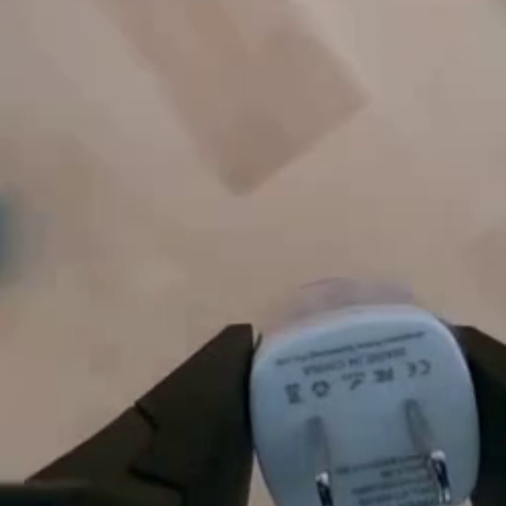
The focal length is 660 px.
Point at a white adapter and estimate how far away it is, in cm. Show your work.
Position in the image: (367, 432)
Opposite edges: (253, 431), (474, 406)
Size in the image = √((474 − 253)² + (431 − 406)²) = 222 px
Physical size ≈ 2.8 cm
Depth = focal length × physical size ÷ size in the image = 660 × 2.8 ÷ 222 = 8.3 cm
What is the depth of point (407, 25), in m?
0.187
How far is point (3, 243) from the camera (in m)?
0.204
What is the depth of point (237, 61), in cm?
19.3
